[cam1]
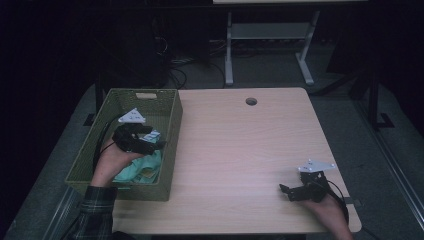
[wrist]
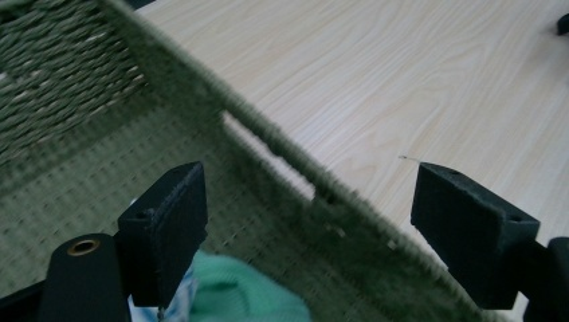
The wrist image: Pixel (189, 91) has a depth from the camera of 7.8 in.
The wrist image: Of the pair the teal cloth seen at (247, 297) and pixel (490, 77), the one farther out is pixel (490, 77).
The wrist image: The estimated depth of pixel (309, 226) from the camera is 7.8 in.
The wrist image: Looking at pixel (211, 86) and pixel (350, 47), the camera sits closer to pixel (211, 86).
